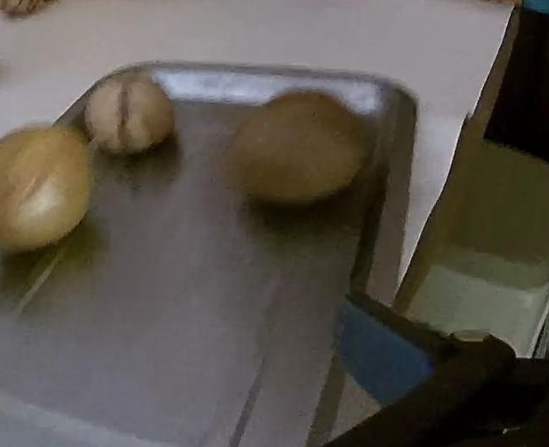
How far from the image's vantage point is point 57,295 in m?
0.27

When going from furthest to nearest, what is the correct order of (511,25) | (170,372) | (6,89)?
(511,25), (6,89), (170,372)

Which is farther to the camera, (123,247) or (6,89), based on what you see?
(6,89)

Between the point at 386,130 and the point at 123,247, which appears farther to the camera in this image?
the point at 386,130

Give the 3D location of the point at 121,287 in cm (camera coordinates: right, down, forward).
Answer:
(-6.6, 2.9, 27.5)

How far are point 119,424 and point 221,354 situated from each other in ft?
0.16

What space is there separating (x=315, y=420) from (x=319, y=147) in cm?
12.5

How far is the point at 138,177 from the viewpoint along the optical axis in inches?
13.23

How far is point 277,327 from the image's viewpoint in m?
0.26

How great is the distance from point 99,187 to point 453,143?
0.661 ft

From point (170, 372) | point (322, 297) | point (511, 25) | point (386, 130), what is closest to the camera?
point (170, 372)

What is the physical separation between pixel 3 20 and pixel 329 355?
1.422ft

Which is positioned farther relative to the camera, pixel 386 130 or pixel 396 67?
pixel 396 67

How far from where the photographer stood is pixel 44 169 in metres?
0.26

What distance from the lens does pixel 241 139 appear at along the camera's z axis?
0.994 feet

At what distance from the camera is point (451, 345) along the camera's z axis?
103 millimetres

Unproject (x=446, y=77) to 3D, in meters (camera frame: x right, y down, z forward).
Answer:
(0.125, -0.098, 0.434)

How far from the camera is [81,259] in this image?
0.945 ft

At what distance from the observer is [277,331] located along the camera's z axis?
255 millimetres

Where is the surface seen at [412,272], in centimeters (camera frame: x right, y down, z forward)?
(6.5, 2.3, 29.3)

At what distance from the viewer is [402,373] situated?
0.357 feet

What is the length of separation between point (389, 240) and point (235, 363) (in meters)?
0.09

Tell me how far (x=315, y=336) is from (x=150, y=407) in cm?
7.0
